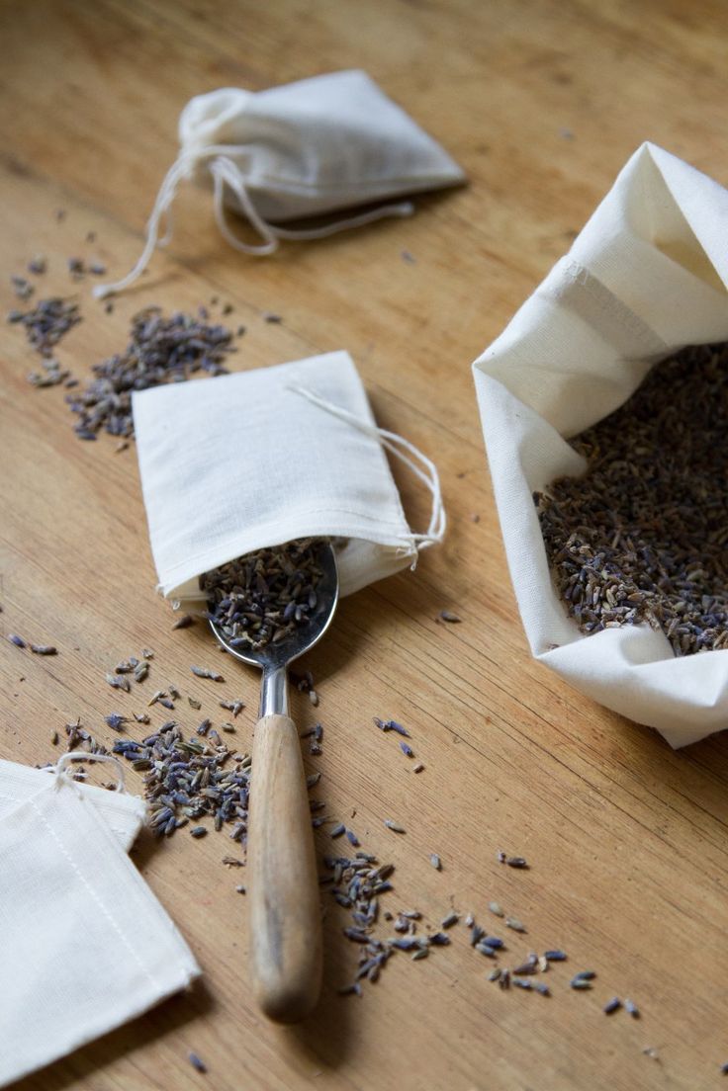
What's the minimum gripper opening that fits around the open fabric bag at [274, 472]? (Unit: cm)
8 cm

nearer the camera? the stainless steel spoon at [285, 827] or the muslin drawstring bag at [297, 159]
the stainless steel spoon

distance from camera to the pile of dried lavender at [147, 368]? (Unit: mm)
586 mm

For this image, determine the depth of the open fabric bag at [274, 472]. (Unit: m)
0.53 m

